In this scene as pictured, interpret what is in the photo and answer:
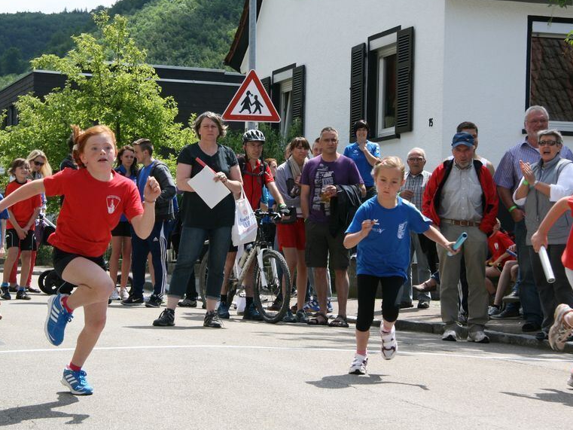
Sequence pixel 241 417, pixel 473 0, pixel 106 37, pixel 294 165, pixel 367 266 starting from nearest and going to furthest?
1. pixel 241 417
2. pixel 367 266
3. pixel 294 165
4. pixel 473 0
5. pixel 106 37

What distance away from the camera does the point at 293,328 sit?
37.3ft

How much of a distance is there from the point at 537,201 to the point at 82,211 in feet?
18.1

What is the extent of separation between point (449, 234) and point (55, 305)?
16.7 ft

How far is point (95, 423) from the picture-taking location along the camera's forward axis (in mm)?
5636

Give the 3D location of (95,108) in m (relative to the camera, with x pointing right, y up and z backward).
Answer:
(-6.07, 3.40, -32.73)

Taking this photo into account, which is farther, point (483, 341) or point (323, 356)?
point (483, 341)

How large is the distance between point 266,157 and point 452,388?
47.2 feet

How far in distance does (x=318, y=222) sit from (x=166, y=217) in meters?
2.76

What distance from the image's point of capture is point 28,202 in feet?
47.7

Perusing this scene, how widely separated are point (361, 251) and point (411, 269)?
742 cm

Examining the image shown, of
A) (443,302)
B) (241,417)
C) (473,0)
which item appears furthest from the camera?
(473,0)

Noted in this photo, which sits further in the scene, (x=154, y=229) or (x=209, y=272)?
(x=154, y=229)

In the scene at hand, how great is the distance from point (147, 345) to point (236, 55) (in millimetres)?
19231

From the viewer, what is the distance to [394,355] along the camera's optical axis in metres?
8.40

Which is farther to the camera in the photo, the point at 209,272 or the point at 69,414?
the point at 209,272

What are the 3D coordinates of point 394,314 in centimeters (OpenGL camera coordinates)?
(83, -76, -796)

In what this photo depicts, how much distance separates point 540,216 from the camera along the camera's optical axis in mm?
10484

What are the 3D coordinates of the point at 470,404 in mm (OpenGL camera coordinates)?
(1149, -1187, -6523)

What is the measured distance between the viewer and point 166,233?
14119mm

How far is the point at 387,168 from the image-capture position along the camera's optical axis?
786 centimetres

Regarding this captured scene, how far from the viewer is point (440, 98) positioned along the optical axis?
1769 cm

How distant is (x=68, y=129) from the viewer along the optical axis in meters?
32.8
